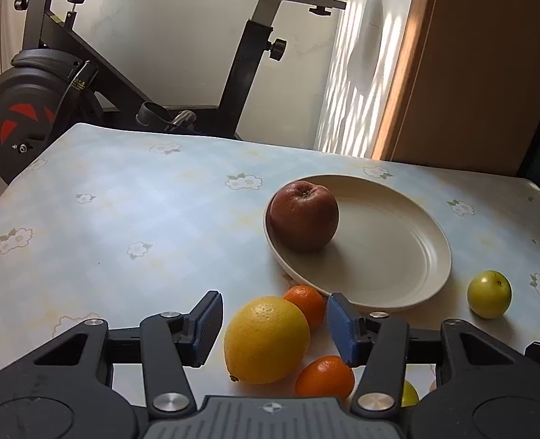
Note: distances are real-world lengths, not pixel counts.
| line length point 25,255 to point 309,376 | 28.7 centimetres |
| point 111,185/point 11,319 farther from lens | point 111,185 |
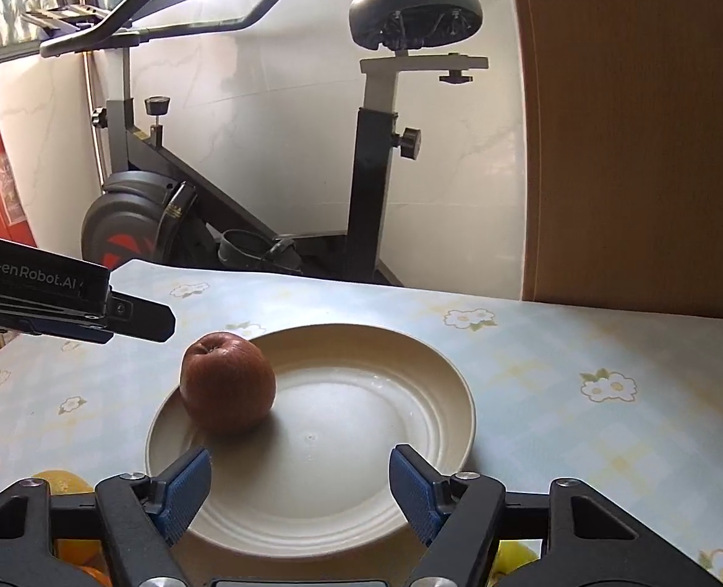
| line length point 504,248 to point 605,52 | 77.7 centimetres |
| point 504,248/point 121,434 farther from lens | point 504,248 |
